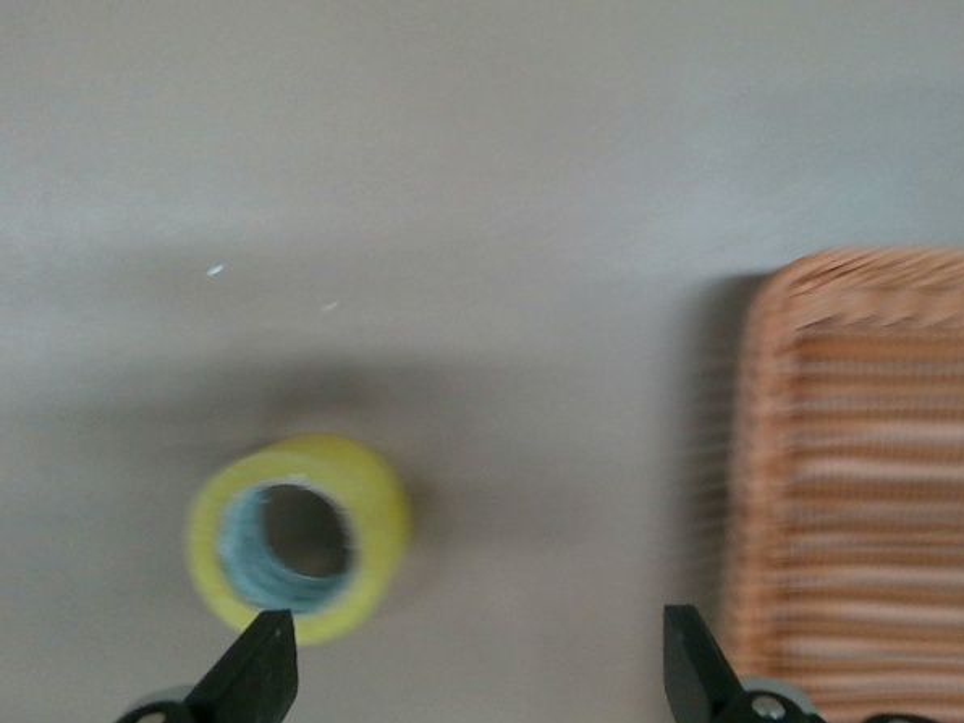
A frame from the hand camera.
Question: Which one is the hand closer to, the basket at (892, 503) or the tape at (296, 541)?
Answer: the tape

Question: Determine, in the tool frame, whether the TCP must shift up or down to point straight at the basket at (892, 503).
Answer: down

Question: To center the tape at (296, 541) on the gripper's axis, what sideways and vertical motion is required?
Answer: 4.5 inches left / 1.8 inches down

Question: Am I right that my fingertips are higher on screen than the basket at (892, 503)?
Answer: no

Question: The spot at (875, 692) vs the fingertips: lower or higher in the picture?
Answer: lower

